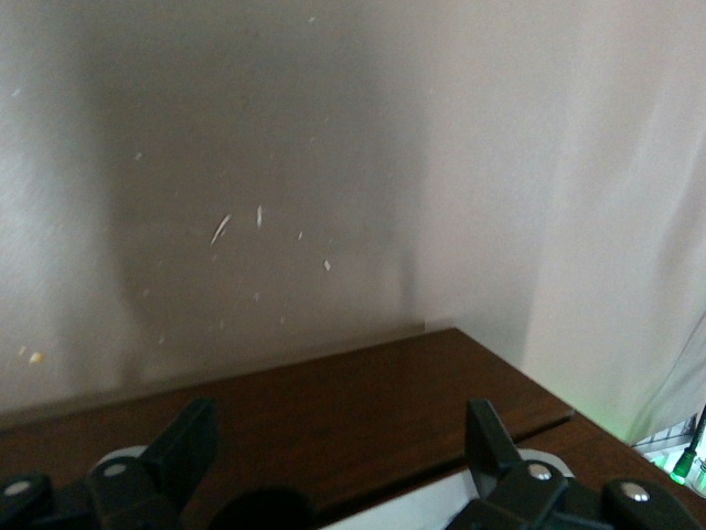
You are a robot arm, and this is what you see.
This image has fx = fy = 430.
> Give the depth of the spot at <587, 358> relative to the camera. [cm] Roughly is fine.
41 centimetres
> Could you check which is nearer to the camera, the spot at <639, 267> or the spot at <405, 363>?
the spot at <405, 363>
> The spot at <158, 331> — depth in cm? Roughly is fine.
23 centimetres
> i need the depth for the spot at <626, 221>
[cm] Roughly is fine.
37 centimetres
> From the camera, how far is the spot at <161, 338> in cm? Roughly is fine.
23 centimetres
